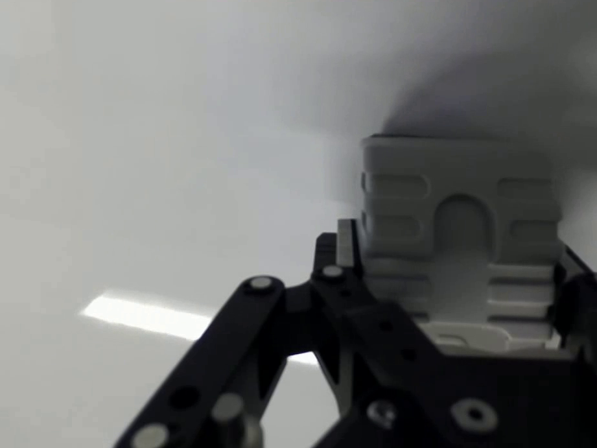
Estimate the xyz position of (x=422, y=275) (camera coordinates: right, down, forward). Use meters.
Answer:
(0.039, 0.016, 0.144)

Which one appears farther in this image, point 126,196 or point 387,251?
point 126,196

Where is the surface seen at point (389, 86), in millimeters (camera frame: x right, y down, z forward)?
(33, -49, 168)

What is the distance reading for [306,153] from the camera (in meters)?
0.186

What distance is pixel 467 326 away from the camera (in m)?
0.143

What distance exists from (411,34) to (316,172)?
0.062 meters

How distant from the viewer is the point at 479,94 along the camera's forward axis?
0.540ft

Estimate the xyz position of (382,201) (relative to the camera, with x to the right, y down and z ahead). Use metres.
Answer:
(0.026, -0.007, 0.145)

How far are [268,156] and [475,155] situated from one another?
8.0cm

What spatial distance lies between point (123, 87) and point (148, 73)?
12mm

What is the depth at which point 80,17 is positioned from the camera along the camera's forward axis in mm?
172

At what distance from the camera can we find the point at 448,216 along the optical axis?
0.146 meters

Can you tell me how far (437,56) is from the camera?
0.526 feet

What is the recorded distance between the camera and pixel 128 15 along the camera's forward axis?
0.169 metres

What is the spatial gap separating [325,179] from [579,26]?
0.102m

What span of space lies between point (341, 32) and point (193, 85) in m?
0.058

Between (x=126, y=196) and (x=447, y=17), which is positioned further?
(x=126, y=196)

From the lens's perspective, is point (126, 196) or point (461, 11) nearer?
point (461, 11)

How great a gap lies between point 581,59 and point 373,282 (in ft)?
0.340

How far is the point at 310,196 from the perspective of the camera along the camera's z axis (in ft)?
0.638

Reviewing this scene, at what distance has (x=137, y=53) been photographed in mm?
175
